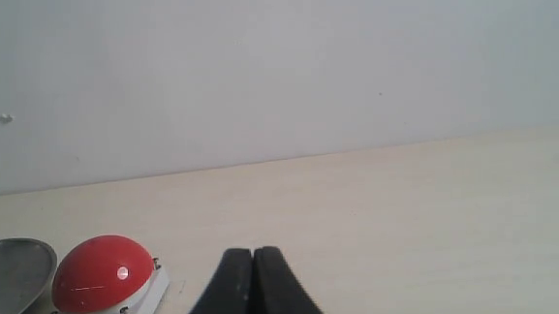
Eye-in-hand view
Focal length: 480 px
What about the red button, within 43 centimetres of the jaw tips? True or false?
True
